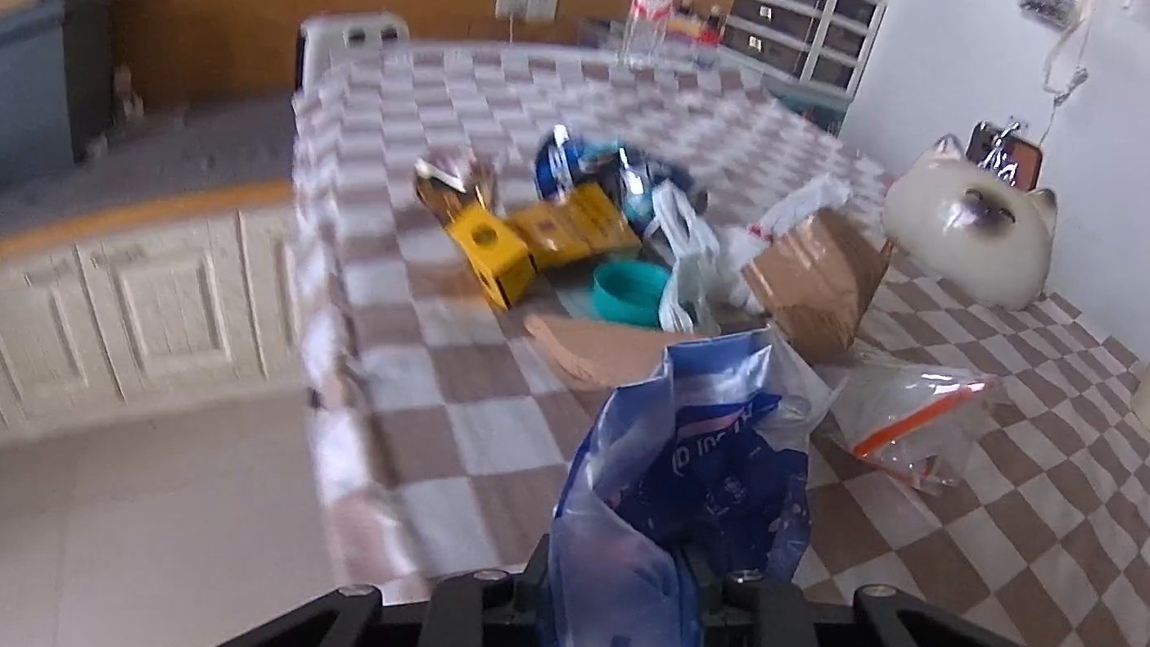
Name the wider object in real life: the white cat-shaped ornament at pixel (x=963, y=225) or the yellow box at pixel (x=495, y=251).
the white cat-shaped ornament

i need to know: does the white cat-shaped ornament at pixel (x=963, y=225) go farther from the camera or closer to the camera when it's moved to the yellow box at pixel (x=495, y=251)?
closer

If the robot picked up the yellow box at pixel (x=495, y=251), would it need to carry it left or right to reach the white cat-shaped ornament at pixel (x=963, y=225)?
right

